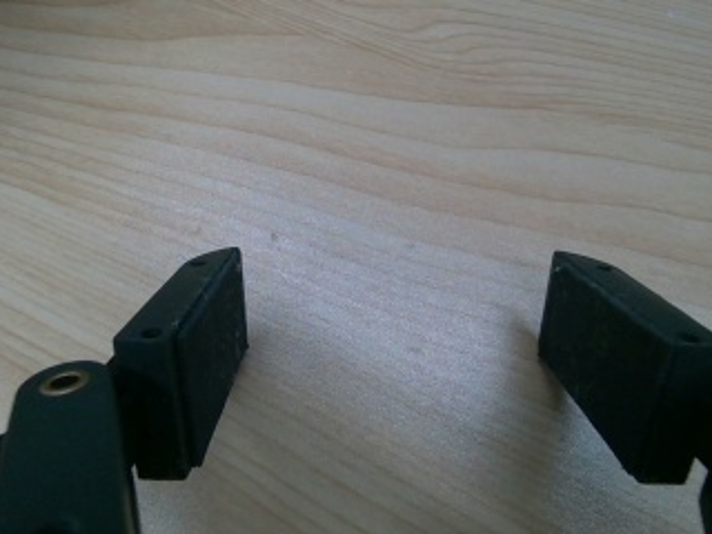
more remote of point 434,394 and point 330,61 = Point 330,61
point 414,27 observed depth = 16 centimeters
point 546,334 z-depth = 10 centimeters
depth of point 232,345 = 9 centimeters
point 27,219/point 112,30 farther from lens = Point 112,30
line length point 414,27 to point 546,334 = 11 centimeters
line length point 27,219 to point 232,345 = 7 centimeters
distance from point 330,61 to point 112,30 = 7 centimeters
